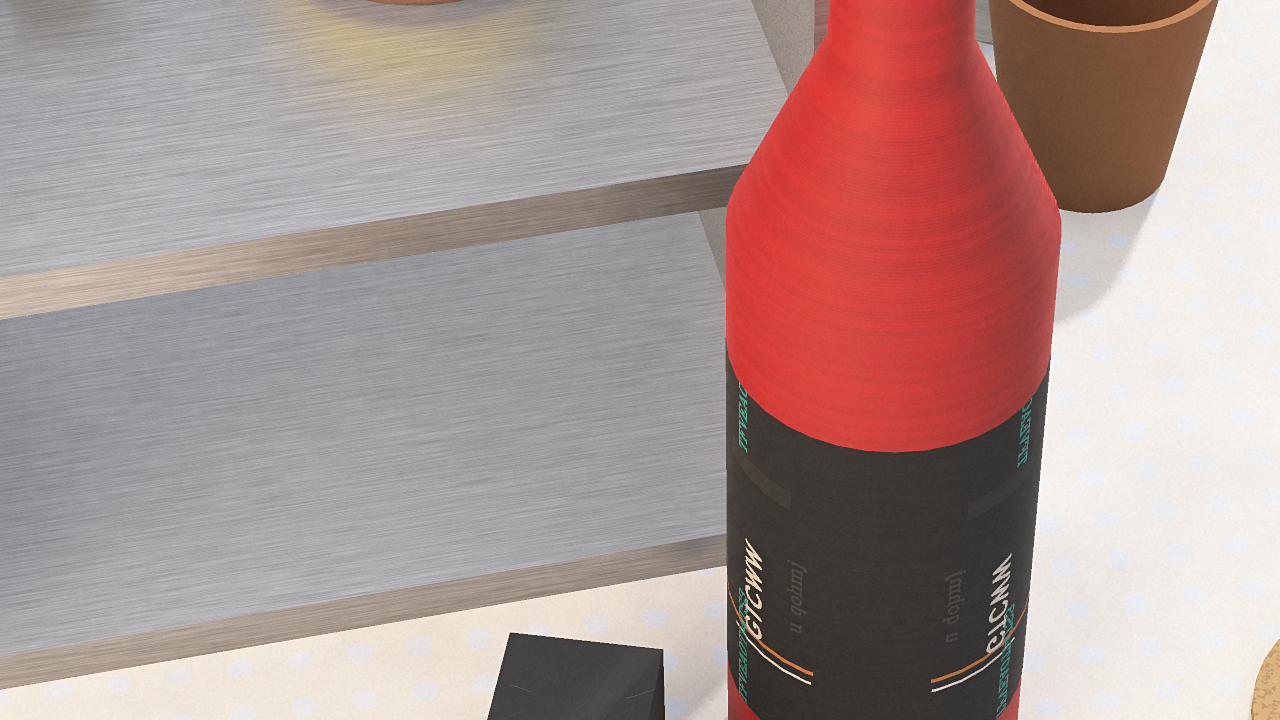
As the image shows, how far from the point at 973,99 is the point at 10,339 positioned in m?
0.38

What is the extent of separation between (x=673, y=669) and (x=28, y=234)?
215 millimetres

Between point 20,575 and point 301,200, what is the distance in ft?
0.53

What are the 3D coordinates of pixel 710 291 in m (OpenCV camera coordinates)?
(0.021, -0.021, 0.971)

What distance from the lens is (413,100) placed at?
828 mm

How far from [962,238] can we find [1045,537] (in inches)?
9.15

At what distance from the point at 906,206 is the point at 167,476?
0.30 m

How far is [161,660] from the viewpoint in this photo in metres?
0.89

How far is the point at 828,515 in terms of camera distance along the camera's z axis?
74.6cm

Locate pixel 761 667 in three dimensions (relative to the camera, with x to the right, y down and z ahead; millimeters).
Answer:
(30, 76, 800)

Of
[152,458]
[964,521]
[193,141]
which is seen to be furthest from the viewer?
[152,458]

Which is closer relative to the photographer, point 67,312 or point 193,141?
point 193,141

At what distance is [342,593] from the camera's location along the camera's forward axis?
88.5 cm

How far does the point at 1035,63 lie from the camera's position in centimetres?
97.2

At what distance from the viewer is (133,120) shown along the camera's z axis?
825mm

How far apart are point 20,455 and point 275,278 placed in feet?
0.33

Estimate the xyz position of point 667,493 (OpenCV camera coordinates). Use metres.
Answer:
(0.008, 0.038, 0.910)

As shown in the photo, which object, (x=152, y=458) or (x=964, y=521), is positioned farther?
(x=152, y=458)

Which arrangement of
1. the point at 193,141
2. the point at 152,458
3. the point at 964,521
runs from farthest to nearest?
the point at 152,458
the point at 193,141
the point at 964,521

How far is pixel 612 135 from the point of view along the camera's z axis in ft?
2.68

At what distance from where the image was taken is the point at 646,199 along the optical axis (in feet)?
2.65

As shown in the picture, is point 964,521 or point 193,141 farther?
point 193,141

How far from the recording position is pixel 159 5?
0.86 meters
